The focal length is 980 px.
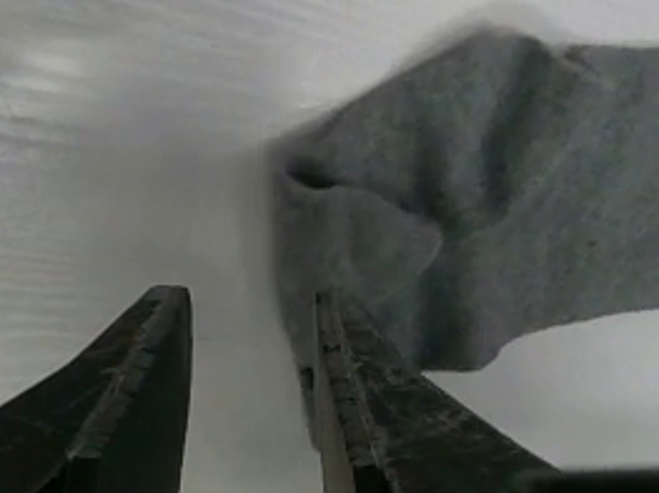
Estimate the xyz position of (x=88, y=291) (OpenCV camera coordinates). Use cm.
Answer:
(-5.1, 1.0, 20.8)

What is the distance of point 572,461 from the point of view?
33.0 cm

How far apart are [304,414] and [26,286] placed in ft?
0.288

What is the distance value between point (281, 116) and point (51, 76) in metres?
0.050

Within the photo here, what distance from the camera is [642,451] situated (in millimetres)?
348

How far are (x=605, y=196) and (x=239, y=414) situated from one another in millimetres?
110

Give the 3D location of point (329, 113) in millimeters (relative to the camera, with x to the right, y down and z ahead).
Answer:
(0, -29, 213)

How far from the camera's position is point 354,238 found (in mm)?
225

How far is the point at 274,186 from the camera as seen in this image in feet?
0.710

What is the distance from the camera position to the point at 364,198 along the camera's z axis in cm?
22.1

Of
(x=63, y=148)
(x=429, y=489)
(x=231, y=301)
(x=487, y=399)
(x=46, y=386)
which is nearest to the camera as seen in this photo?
(x=429, y=489)

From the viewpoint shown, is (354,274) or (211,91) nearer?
(211,91)

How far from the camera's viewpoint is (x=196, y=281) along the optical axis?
0.220 m

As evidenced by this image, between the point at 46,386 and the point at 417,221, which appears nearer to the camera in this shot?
the point at 46,386

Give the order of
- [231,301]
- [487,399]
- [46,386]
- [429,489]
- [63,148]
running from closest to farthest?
[429,489], [46,386], [63,148], [231,301], [487,399]

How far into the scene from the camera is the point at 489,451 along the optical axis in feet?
0.283

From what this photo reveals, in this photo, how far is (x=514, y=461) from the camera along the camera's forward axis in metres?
0.084

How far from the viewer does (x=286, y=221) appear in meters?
0.222

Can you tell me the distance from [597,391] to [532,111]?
120 mm

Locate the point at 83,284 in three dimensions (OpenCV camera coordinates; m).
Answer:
(-0.052, 0.008, 0.207)

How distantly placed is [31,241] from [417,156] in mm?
88

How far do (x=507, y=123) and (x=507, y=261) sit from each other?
3.9 cm

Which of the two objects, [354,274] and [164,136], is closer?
[164,136]
